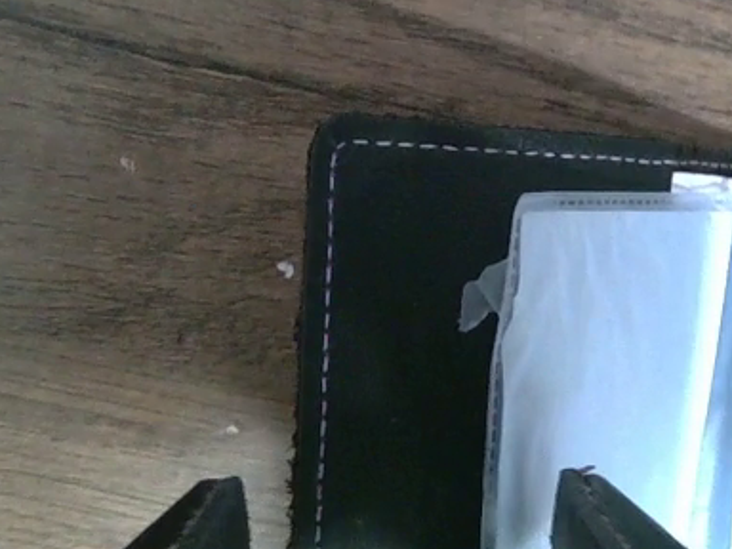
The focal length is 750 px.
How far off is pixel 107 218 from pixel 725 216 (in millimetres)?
99

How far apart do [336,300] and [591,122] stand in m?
0.05

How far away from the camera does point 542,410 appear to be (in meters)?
0.11

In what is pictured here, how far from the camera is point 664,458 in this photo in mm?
120

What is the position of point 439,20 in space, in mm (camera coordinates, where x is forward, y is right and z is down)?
(120, 12, -41)

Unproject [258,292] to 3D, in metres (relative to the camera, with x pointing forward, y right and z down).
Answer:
(0.126, -0.018, 0.003)

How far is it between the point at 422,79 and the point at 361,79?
0.033ft

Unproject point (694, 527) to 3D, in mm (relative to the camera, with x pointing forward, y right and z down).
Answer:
(126, 56, 43)

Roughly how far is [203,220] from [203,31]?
0.03m

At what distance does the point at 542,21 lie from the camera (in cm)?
12.1

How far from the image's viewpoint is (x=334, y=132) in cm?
12.0

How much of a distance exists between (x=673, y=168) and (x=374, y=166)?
5.2 centimetres

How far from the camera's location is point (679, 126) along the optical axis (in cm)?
12.7

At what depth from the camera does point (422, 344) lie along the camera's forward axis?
0.12 m

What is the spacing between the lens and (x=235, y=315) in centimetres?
12.7

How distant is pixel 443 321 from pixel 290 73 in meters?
0.05

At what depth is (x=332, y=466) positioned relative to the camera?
0.13m

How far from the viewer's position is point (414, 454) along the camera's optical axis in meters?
0.13
